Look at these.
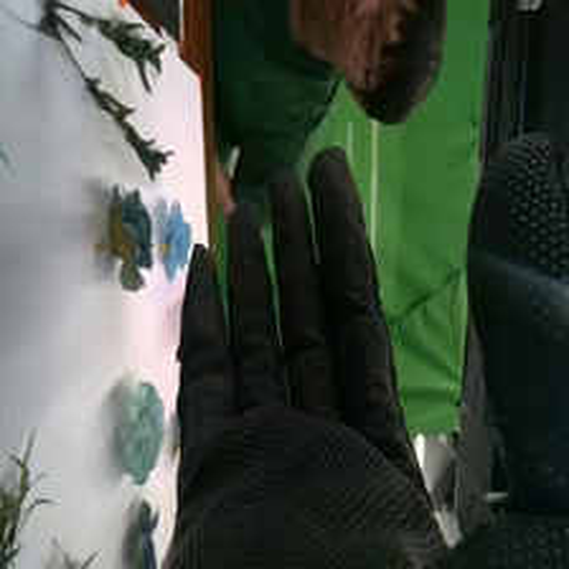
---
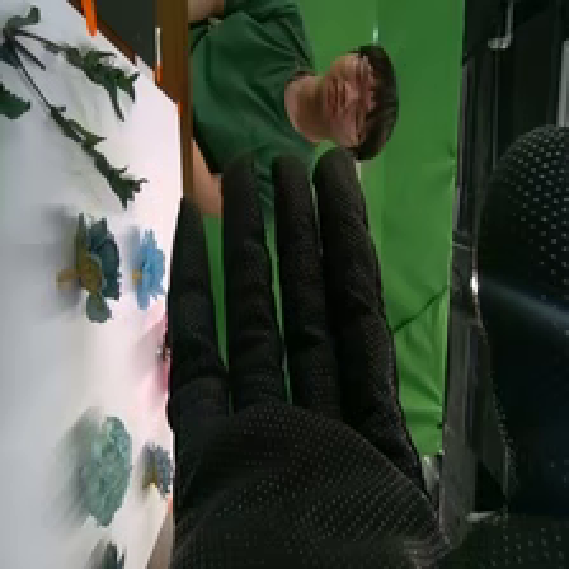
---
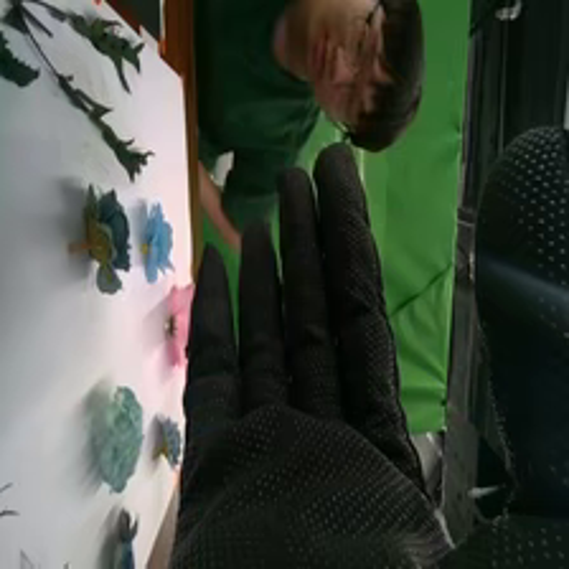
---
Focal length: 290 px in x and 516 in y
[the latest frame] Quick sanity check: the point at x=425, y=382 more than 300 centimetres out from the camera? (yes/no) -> no
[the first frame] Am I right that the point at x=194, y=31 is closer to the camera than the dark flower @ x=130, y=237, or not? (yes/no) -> no
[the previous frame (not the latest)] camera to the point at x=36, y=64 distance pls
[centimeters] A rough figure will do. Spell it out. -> seventeen centimetres
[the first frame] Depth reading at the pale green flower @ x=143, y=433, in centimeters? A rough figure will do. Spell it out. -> twenty-one centimetres
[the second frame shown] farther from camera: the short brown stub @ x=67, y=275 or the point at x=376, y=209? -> the point at x=376, y=209
